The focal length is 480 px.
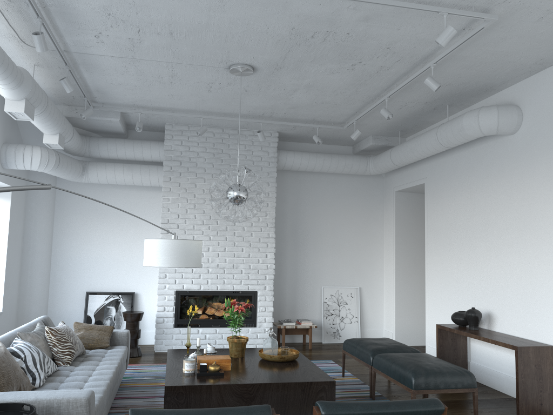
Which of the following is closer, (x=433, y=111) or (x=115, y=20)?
(x=115, y=20)

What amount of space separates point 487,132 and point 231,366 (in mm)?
3503

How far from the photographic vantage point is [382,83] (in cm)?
512

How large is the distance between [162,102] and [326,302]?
157 inches

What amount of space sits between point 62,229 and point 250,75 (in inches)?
153

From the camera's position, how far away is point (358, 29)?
12.9ft

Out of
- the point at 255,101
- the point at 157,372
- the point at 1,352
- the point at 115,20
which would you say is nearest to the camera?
the point at 1,352

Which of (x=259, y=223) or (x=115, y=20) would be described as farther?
(x=259, y=223)

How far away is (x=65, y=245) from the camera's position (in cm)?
701

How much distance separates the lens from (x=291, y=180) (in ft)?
25.6

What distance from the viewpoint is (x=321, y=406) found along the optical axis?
2.19 m

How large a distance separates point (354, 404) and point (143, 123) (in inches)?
223

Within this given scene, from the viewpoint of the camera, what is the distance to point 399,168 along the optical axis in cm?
761

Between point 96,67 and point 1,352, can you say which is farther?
point 96,67

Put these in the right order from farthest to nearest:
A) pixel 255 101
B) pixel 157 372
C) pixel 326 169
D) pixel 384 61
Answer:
pixel 326 169 > pixel 255 101 > pixel 157 372 > pixel 384 61

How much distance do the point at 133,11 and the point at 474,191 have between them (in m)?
4.17

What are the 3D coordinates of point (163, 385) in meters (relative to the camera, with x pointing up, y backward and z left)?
(-1.83, -4.91, 1.16)

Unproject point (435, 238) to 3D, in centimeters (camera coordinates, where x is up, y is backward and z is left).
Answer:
(-42, -646, -214)

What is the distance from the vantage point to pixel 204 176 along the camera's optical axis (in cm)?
693

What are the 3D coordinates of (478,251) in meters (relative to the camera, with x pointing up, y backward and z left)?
(-0.51, -5.53, -2.33)

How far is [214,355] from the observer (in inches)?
162

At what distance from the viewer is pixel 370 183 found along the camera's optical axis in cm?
809

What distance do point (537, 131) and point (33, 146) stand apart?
5.61m
